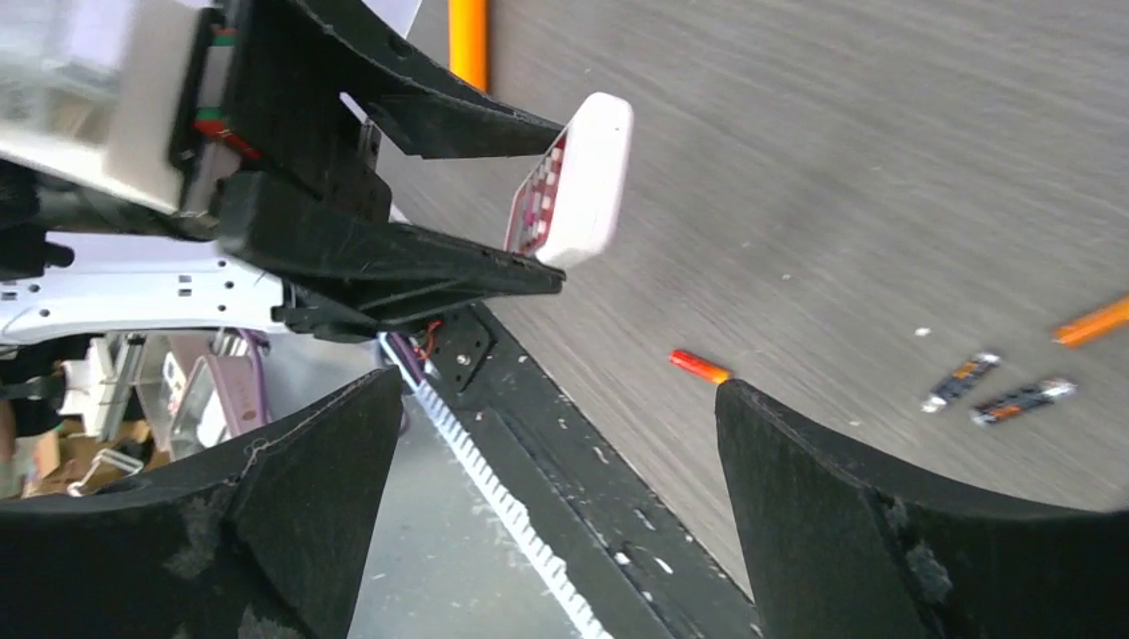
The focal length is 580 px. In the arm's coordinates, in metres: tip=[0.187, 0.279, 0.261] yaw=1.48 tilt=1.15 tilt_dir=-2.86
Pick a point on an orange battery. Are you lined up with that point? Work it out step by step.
Orange battery: at (683, 360)
Where the gripper would land, going straight down: (826, 393)
Gap right in the picture: about -0.088 m
Gap up in the picture: about 0.022 m
Picture right, in the arm's axes = (cos(yaw), sin(yaw)) = (cos(1.48), sin(1.48)) = (0.091, 0.996)
Picture up, in the arm's axes = (-sin(yaw), cos(yaw)) = (-0.996, 0.091)
Move = gap right * picture right + gap up * picture up = -0.088 * (0.091, 0.996) + 0.022 * (-0.996, 0.091) = (-0.030, -0.086) m
New position = tip + move = (0.187, 0.279) + (-0.030, -0.086) = (0.157, 0.193) m
Distance to move = sqrt((-0.030)^2 + (-0.086)^2) = 0.091 m
Lined up (within 0.02 m)? 0.091 >= 0.02, so no
